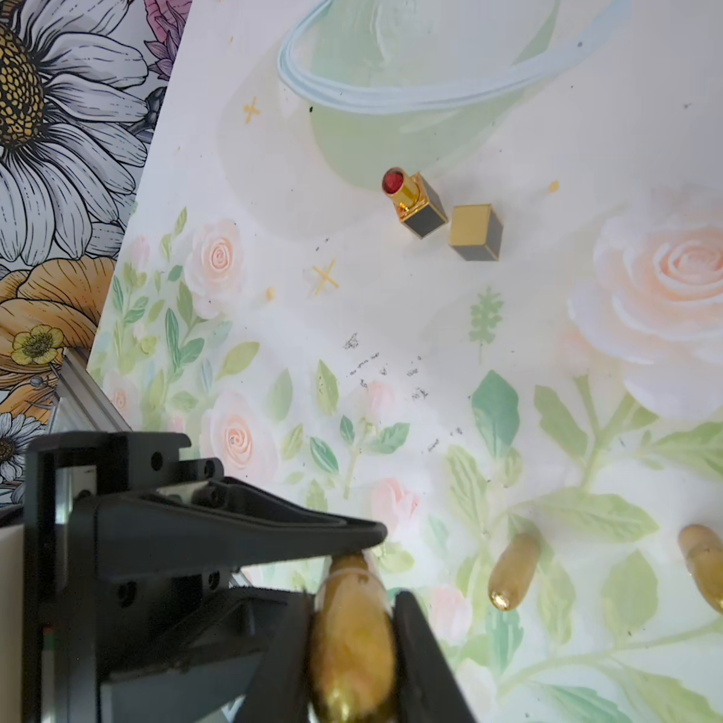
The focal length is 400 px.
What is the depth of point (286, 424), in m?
0.37
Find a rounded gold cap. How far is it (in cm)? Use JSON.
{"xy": [353, 645], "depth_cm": 7.4}
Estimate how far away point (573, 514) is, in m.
0.25
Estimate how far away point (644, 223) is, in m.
0.23
